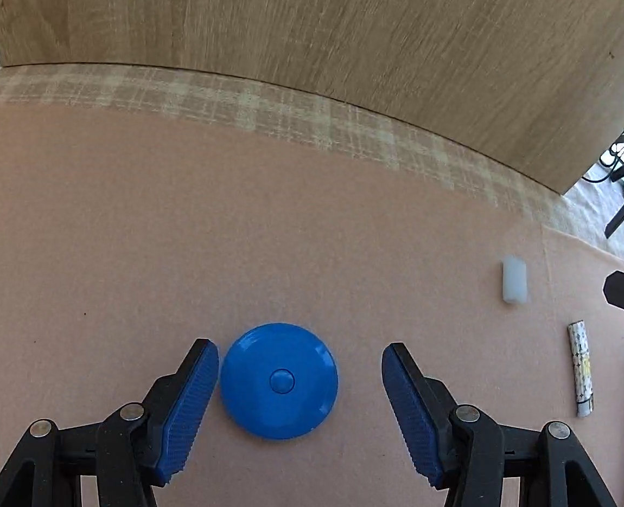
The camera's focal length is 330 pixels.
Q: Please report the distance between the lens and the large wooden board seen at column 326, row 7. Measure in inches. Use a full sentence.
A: The picture puts the large wooden board seen at column 326, row 7 at a depth of 6.5 in.
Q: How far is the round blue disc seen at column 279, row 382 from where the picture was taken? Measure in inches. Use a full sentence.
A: The round blue disc seen at column 279, row 382 lies at roughly 5.1 in from the camera.
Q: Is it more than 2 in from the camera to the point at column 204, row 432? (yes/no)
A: Yes
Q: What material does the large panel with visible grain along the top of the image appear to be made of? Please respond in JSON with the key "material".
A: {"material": "wood"}
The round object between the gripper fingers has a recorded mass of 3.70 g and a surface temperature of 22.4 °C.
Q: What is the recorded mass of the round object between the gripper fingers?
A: The recorded mass is 3.70 g.
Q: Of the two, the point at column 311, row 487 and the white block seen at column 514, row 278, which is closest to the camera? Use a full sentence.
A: Weighing the point at column 311, row 487 against the white block seen at column 514, row 278 for camera distance, the nearer is the point at column 311, row 487.
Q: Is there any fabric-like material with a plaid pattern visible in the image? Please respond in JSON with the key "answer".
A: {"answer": "yes"}
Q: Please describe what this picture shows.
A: A round blue object lies on a light brown surface between two black gripper fingers with blue pads, with a small whitish piece and a patterned stick-like item to the right and a wood-grained panel at the top.
